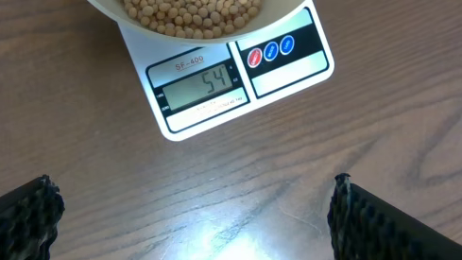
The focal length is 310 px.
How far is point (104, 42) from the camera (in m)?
0.257
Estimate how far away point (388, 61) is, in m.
0.277
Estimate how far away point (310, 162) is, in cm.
26.3
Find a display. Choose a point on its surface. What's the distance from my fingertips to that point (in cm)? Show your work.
Where the fingertips would meet: pixel (194, 200), depth ~ 9.5 cm
Display: pixel (209, 82), depth ~ 24.3 cm
Forward = object depth - fingertip depth = 24.3 - 9.5 = 14.8 cm
Right of the fingertips ~ 1.0 cm
Down from the fingertips ~ -4.1 cm
Distance = sqrt(forward**2 + right**2 + down**2) = sqrt(14.8**2 + 1.0**2 + (-4.1)**2) = 15.4 cm
